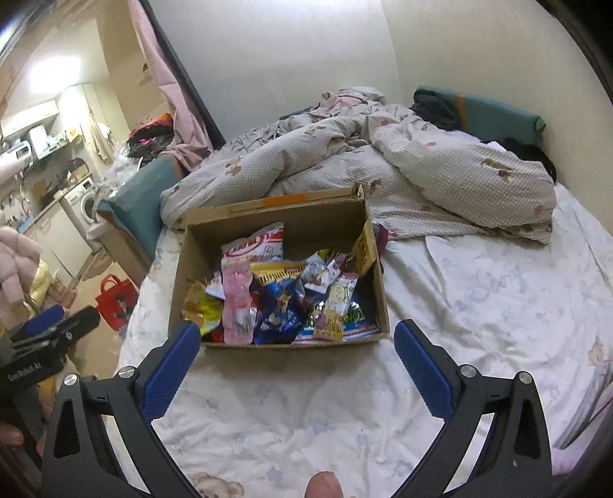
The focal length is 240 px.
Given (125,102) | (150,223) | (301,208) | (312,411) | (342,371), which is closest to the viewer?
(312,411)

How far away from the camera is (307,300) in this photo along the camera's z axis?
0.311 m

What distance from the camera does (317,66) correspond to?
122.1 cm

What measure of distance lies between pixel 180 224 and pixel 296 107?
1.262m

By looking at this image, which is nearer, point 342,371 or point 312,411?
point 312,411

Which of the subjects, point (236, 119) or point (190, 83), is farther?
point (236, 119)

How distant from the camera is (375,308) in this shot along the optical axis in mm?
292

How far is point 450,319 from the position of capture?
0.268 metres

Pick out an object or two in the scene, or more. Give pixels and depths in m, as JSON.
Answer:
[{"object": "yellow bag", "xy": [204, 310], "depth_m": 0.305}, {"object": "red-and-white bag", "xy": [255, 245], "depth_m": 0.335}, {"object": "open cardboard box", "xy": [184, 264], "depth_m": 0.332}, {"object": "pink packet", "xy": [237, 302], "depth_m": 0.303}, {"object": "crumpled quilt", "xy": [421, 172], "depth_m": 0.429}]

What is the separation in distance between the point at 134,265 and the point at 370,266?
1.040 metres

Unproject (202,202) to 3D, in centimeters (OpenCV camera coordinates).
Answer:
(-24.3, -13.5, 55.9)

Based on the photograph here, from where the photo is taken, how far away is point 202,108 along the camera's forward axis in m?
1.062

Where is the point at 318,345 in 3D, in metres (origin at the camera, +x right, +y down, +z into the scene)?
(0.024, 0.101, 0.251)

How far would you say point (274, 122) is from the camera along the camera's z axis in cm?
144.3

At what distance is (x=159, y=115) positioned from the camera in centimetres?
110.5

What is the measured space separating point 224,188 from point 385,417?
55.7cm

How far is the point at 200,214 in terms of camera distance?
1.313 feet

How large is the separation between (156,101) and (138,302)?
1406 millimetres
